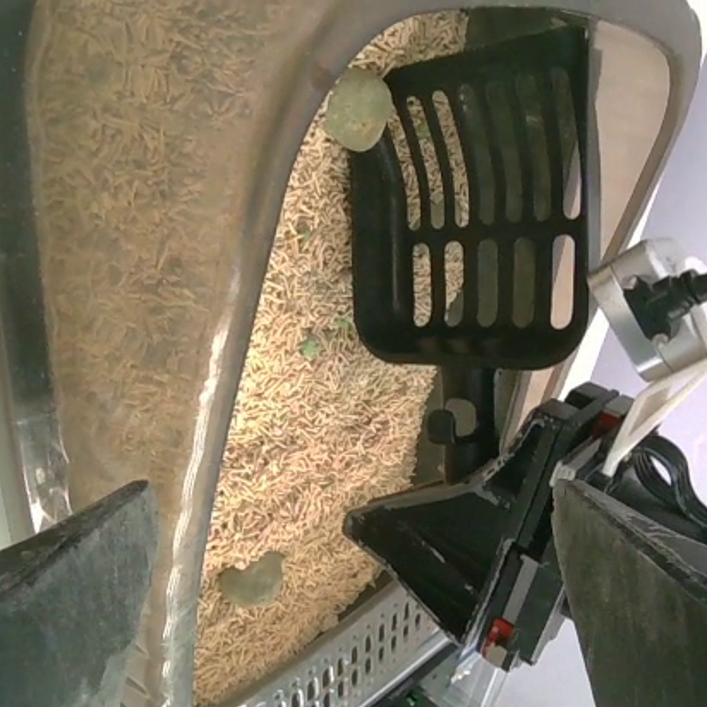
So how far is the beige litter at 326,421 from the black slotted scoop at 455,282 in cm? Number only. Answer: 9.5
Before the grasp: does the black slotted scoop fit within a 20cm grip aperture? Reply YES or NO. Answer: YES
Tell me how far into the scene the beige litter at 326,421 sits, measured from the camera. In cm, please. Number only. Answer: 32.4
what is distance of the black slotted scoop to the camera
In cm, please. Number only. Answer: 27.1
